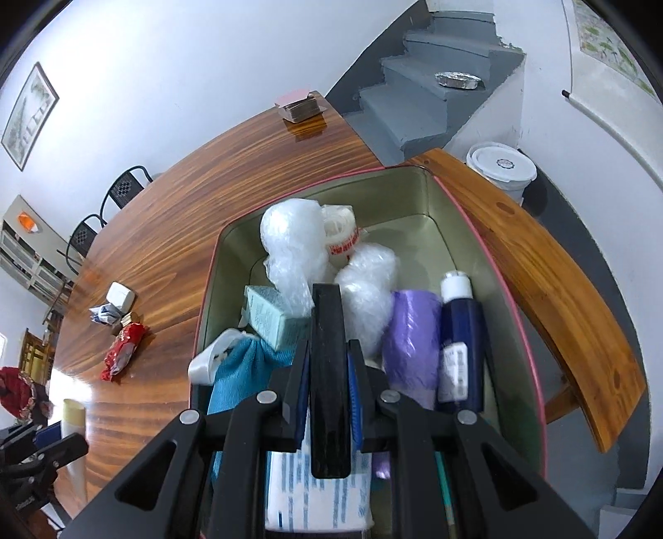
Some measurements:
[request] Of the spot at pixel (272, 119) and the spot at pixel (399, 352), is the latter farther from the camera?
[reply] No.
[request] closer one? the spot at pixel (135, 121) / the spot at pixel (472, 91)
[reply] spot at pixel (472, 91)
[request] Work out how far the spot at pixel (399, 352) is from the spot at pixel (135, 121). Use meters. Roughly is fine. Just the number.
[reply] 2.21
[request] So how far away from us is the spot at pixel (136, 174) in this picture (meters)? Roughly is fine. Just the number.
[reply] 1.50
